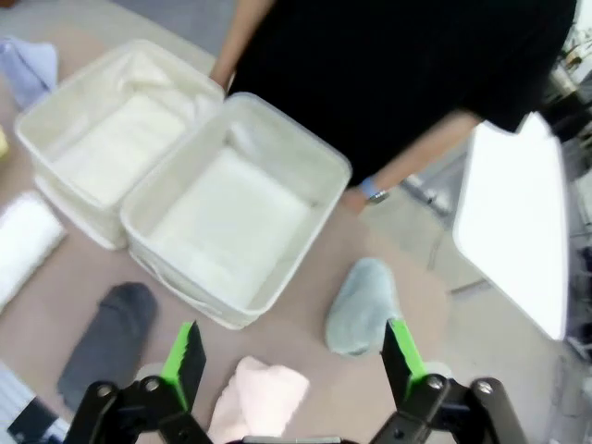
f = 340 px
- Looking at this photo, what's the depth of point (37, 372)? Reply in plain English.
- The z-distance from the camera to point (37, 372) is 0.36 m.
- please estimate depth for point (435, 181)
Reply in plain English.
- From where the picture was taken, point (435, 181) is about 2.02 m away.
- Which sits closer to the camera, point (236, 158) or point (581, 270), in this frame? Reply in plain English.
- Between point (236, 158) and point (581, 270), the one that comes first in depth is point (236, 158).
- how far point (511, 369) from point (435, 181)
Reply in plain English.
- As the crow flies, point (511, 369) to point (435, 181) is 1.46 m.
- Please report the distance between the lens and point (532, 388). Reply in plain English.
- The camera sees point (532, 388) at a depth of 1.92 m.
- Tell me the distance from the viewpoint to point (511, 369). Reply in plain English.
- Point (511, 369) lies at roughly 1.89 m from the camera.
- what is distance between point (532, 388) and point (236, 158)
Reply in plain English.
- The distance separating point (532, 388) and point (236, 158) is roughly 2.71 m.
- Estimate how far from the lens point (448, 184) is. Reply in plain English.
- The distance from the camera to point (448, 184) is 2.01 m.
